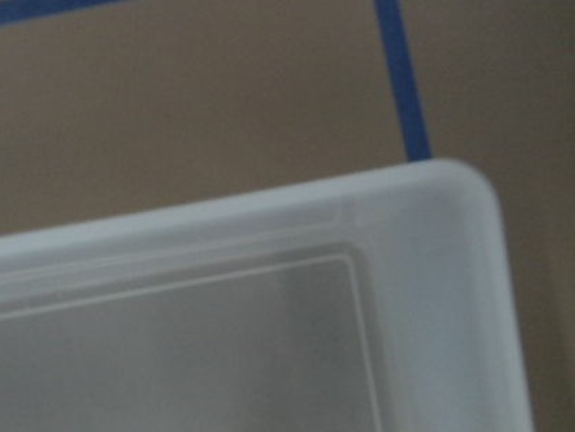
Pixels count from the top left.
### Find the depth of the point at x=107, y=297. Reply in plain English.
About 245 millimetres from the camera.

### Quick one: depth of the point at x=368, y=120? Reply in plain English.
That's 264 millimetres.

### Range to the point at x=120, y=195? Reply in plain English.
Roughly 251 millimetres from the viewpoint.

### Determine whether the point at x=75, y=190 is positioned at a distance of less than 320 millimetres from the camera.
Yes

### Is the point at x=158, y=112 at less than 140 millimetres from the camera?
No

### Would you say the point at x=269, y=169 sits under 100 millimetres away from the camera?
No

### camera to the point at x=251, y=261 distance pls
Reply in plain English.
I'd estimate 252 millimetres.

